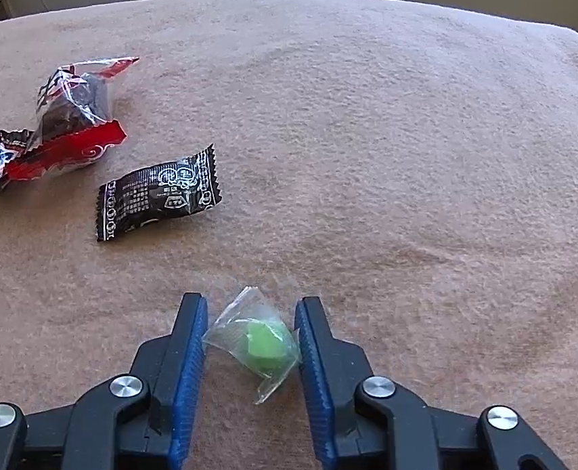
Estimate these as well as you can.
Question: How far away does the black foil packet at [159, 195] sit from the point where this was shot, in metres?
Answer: About 0.146 m from the camera.

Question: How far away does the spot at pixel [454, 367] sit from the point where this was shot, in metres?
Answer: About 0.120 m from the camera.

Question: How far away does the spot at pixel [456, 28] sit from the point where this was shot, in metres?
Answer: About 0.227 m from the camera.

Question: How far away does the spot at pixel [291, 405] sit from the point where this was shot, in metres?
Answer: About 0.113 m from the camera.

